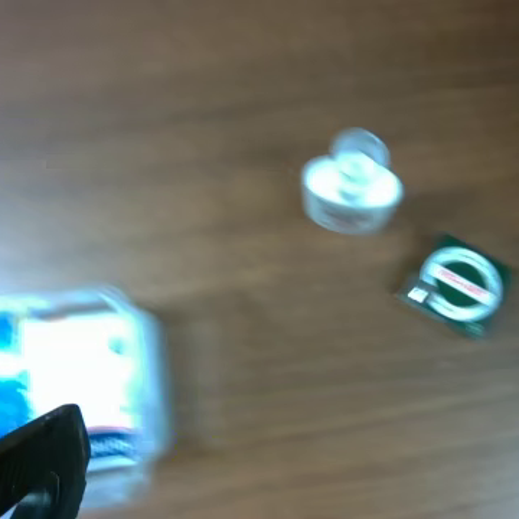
To place the container at x=15, y=355 at the small white-capped bottle at x=351, y=186, the robot would have to move it horizontally to the right in the image.
In image terms, the vertical direction the container at x=15, y=355 must move to reach the small white-capped bottle at x=351, y=186 is up.
